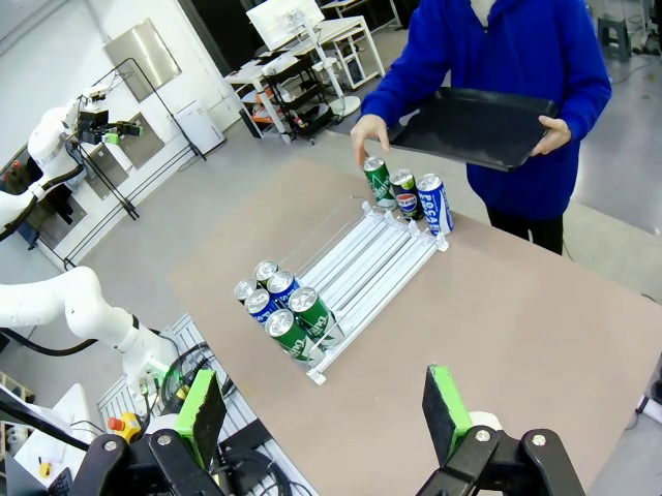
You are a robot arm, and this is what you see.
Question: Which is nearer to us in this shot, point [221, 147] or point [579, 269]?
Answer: point [579, 269]

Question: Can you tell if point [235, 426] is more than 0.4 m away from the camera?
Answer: yes

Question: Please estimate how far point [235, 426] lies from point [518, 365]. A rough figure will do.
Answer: 0.65 m

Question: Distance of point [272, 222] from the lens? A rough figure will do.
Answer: 1.06 m

